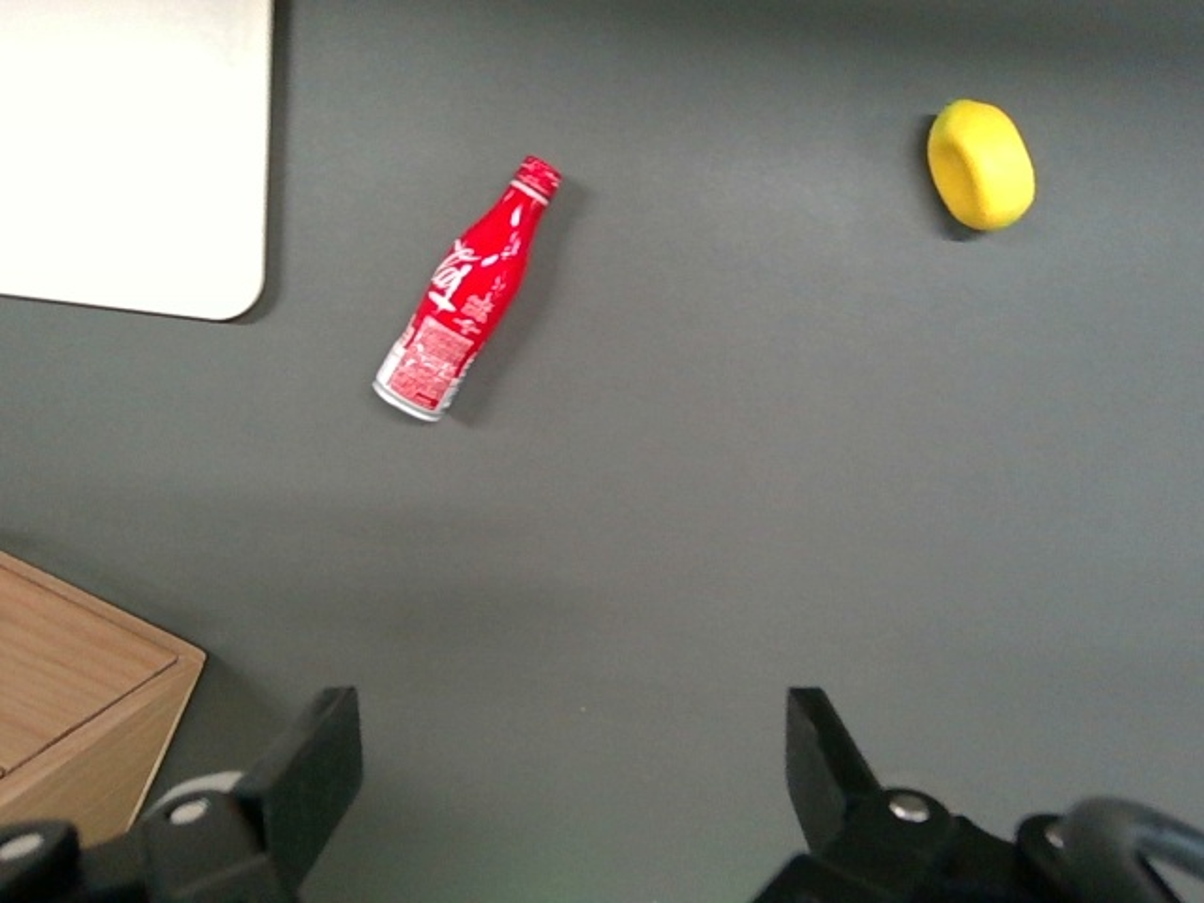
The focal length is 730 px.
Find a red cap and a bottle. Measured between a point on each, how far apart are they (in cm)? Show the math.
Red cap: pixel (537, 174), depth: about 47.0 cm
Bottle: pixel (475, 283), depth: about 46.6 cm
Difference in the image plane: about 8.2 cm
Depth difference = 47.0 - 46.6 = 0.4 cm
Total distance = sqrt(difference in the image plane^2 + depth difference^2) = sqrt(8.2^2 + 0.4^2) = 8.2 cm
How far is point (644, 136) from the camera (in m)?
0.497
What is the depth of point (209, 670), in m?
0.567
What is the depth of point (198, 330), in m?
0.526
